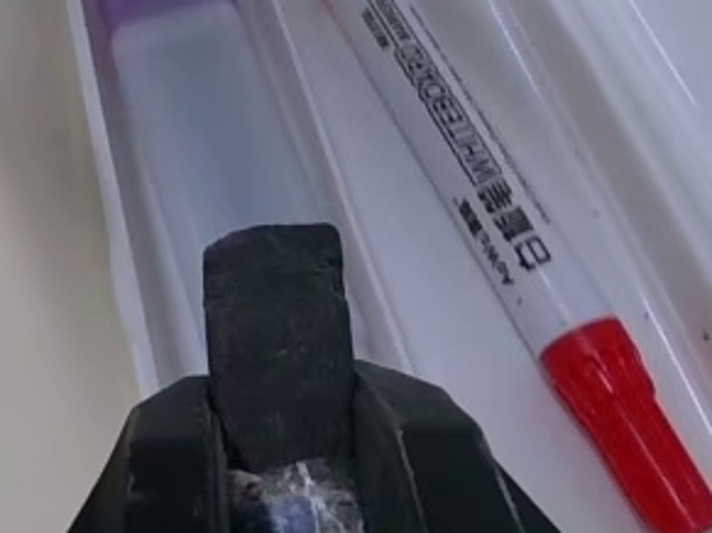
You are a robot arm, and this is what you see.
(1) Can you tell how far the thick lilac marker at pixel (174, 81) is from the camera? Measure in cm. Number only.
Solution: 18.8
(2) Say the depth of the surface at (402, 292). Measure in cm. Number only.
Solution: 16.9
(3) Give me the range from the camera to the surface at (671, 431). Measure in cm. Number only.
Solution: 15.5
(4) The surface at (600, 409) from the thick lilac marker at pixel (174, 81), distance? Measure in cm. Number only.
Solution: 9.8
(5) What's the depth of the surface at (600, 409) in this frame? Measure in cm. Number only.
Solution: 15.6
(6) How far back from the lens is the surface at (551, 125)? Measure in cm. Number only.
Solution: 18.7
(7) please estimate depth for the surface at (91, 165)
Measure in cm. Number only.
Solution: 18.1
